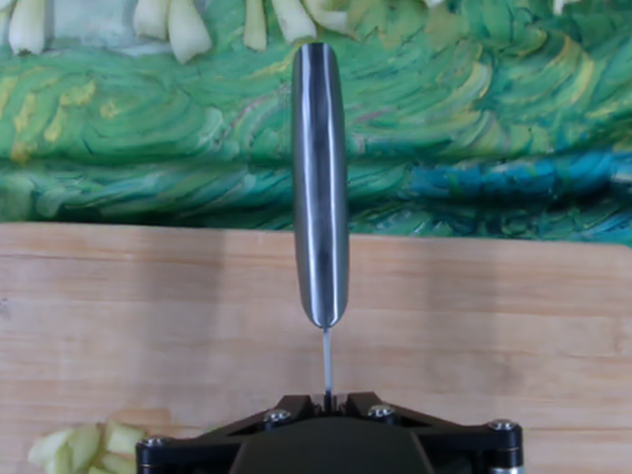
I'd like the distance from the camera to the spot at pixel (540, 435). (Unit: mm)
296 mm from the camera.
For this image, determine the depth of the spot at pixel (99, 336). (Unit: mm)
Roughly 299 mm from the viewpoint.
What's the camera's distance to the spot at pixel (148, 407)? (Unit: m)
0.294 m.
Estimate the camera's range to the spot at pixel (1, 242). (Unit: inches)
It's roughly 12.1 in from the lens.
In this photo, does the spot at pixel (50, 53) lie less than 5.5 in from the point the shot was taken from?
no
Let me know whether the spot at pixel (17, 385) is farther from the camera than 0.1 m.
yes
